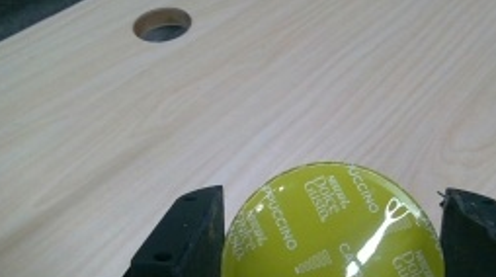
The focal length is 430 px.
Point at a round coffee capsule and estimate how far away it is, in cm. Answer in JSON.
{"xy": [334, 268], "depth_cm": 9.3}
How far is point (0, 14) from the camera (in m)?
1.46
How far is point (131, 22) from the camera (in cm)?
36.4
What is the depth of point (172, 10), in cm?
37.4
